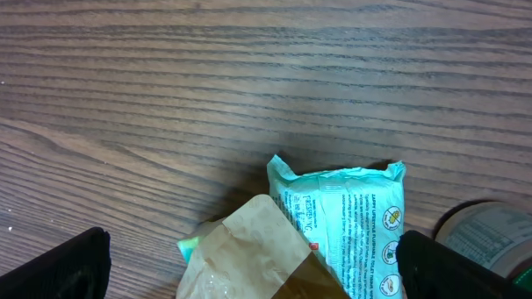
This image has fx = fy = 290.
(1) Locate a teal packet and estimate the distance from the camera (millimetres).
Solution: <353, 212>, 147 mm
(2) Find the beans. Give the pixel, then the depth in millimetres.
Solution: I don't see the beans anywhere in the frame.
